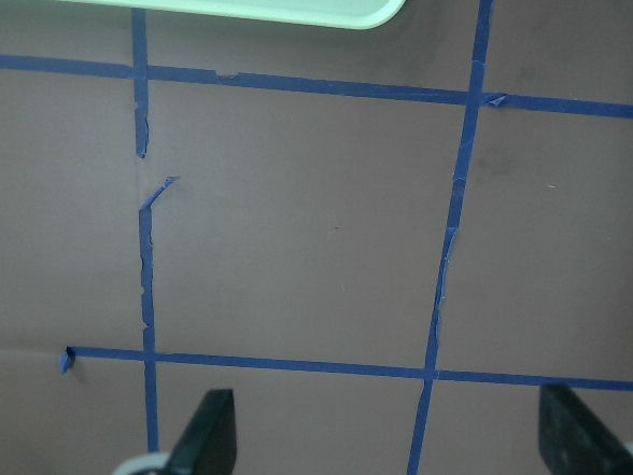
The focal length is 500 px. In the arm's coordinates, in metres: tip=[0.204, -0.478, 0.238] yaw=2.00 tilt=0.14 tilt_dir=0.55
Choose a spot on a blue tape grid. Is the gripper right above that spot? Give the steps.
Blue tape grid: at (142, 71)
Going straight down, the gripper lands at: (358, 217)
Error right in the image ≈ -0.154 m
Error up in the image ≈ 0.115 m
Image right, in the arm's axes = (cos(yaw), sin(yaw)) = (cos(2.00), sin(2.00)) = (-0.416, 0.909)
Image up, in the arm's axes = (-sin(yaw), cos(yaw)) = (-0.909, -0.416)
Move = error right * image right + error up * image up = -0.154 * (-0.416, 0.909) + 0.115 * (-0.909, -0.416) = (-0.040, -0.188) m
Target = tip + move = (0.204, -0.478) + (-0.040, -0.188) = (0.164, -0.666) m
Length of the move = sqrt((-0.040)^2 + (-0.188)^2) = 0.192 m
Lined up (within 0.02 m)? 0.192 >= 0.02, so no
